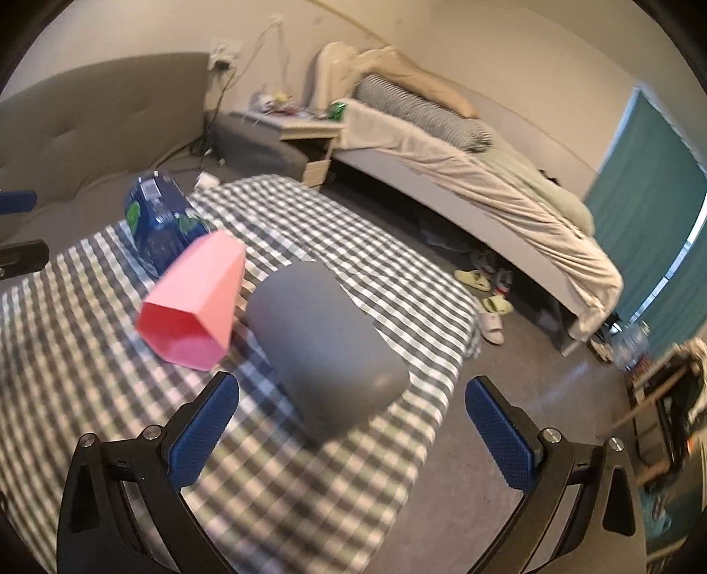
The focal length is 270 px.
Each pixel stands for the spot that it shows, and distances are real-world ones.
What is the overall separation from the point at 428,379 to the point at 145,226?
0.284 meters

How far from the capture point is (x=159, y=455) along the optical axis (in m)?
0.052

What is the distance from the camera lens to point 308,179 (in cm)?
133.6

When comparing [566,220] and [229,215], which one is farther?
[566,220]

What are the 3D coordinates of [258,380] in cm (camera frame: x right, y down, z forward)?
(-6.9, 6.1, 18.3)

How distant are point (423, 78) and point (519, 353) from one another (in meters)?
1.699

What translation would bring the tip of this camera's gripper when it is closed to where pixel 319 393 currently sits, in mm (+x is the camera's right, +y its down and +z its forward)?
(-20, 17, 15)

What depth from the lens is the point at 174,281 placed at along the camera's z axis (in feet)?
0.480

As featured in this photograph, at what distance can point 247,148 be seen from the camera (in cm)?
80.1

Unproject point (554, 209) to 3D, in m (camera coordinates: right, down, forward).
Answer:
(1.243, -0.542, 1.289)

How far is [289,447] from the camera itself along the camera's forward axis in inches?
6.13

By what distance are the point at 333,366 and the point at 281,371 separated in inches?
1.50

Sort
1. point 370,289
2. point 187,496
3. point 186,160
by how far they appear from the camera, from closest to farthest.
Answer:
point 187,496
point 370,289
point 186,160

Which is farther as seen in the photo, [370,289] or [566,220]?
[566,220]

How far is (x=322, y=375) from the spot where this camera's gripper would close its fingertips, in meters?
0.025

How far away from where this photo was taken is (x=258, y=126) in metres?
0.946

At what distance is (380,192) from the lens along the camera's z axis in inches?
68.82

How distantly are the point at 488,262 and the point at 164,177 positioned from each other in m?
1.633

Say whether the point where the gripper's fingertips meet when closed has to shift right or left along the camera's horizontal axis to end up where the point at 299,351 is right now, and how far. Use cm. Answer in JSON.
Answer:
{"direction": "left", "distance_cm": 3.2}

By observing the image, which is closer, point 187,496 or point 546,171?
point 187,496

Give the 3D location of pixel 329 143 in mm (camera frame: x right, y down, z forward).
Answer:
(-133, -837, 1324)

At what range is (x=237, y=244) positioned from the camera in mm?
217

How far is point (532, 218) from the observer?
3.611 ft

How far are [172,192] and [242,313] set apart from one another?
13.9 centimetres

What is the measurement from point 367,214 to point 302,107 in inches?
31.62

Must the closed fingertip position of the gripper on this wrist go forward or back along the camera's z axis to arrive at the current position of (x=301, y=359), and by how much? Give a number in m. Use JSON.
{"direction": "forward", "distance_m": 0.022}

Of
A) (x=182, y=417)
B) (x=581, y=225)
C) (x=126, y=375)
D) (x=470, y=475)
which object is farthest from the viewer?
(x=581, y=225)
